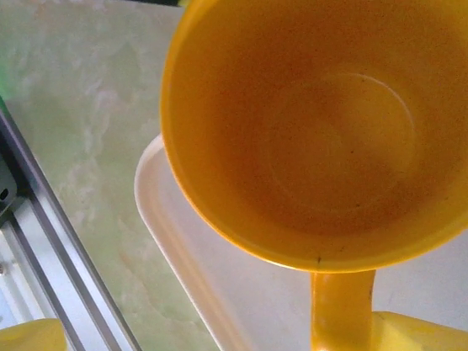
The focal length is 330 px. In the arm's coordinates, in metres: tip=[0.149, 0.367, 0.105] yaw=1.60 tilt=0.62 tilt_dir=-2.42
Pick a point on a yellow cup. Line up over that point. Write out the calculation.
Yellow cup: at (318, 117)
Spot straight below the gripper: (283, 274)
Gap right in the image ≈ 0.023 m
Gap up in the image ≈ 0.074 m
Image right, in the arm's axes = (cos(yaw), sin(yaw)) = (cos(1.60), sin(1.60)) = (-0.029, 1.000)
Image up, in the arm's axes = (-sin(yaw), cos(yaw)) = (-1.000, -0.029)
Move = gap right × image right + gap up × image up = 0.023 × (-0.029, 1.000) + 0.074 × (-1.000, -0.029) = (-0.075, 0.021) m
Goal = tip + move = (0.149, 0.367) + (-0.075, 0.021) = (0.074, 0.388) m
Length of the move = √((-0.075)² + 0.021²) = 0.078 m
Lined up before the move (within 0.02 m)? 0.078 ≥ 0.02, so no
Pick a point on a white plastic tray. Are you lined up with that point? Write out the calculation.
White plastic tray: at (252, 302)
Spot straight below the gripper: (283, 274)
Gap right in the image ≈ -0.017 m
Gap up in the image ≈ -0.016 m
Image right, in the arm's axes = (cos(yaw), sin(yaw)) = (cos(1.60), sin(1.60)) = (-0.029, 1.000)
Image up, in the arm's axes = (-sin(yaw), cos(yaw)) = (-1.000, -0.029)
Move = gap right × image right + gap up × image up = -0.017 × (-0.029, 1.000) + (-0.016) × (-1.000, -0.029) = (0.016, -0.017) m
Goal = tip + move = (0.149, 0.367) + (0.016, -0.017) = (0.165, 0.350) m
Length of the move = √(0.016² + (-0.017)²) = 0.023 m
Lined up (within 0.02 m)? 0.023 ≥ 0.02, so no
